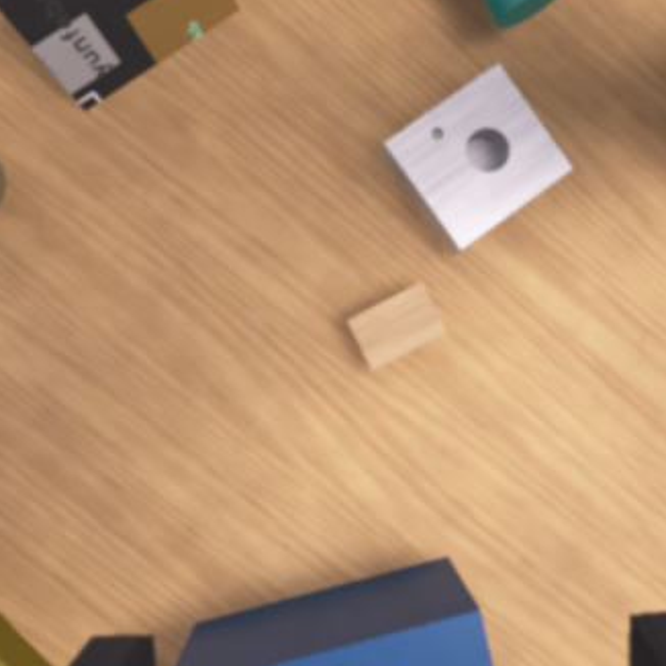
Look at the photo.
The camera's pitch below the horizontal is 88 deg.
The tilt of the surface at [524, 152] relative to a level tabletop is 0 deg.
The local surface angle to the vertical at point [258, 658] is 0 deg.
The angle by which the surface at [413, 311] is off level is 0 deg.
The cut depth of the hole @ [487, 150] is 1.8 cm.
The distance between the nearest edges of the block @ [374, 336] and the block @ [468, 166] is 2.1 cm.
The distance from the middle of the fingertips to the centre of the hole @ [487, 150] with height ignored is 14.9 cm.
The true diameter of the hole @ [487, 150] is 2.0 cm.
